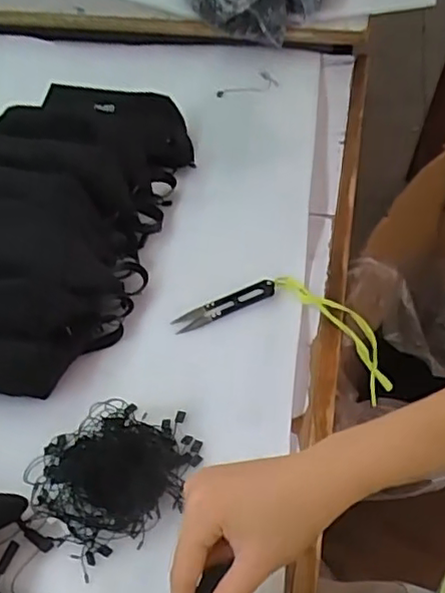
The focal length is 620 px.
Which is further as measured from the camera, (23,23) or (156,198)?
(23,23)

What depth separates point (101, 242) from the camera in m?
0.619

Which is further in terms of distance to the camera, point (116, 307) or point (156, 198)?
point (156, 198)

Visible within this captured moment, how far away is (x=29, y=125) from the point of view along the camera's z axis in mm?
648

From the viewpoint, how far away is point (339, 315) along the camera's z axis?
1.916 feet

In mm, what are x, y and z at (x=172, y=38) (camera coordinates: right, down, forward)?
(-69, -352, 916)

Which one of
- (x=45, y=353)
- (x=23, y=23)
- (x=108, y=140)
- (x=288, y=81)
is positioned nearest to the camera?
(x=45, y=353)

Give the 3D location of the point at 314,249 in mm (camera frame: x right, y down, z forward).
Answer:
(96, -47, 661)

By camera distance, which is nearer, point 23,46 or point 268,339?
point 268,339

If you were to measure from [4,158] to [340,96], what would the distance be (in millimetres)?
453

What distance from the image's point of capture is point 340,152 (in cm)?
77.3

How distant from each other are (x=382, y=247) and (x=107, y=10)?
1.989 feet

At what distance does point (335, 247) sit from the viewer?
0.663m

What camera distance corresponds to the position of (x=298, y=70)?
0.872 meters

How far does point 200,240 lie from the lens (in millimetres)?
652

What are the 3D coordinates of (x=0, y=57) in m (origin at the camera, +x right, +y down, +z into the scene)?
(-0.291, -0.308, 0.862)

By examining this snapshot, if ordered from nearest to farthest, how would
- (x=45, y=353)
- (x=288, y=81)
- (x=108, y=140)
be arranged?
(x=45, y=353)
(x=108, y=140)
(x=288, y=81)

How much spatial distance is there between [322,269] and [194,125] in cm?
23.8

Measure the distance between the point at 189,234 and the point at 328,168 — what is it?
0.199m

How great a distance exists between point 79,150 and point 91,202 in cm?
4.9

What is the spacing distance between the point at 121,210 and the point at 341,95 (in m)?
0.375

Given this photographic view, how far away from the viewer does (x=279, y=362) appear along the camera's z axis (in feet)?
1.832

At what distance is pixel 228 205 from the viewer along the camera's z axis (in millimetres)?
690
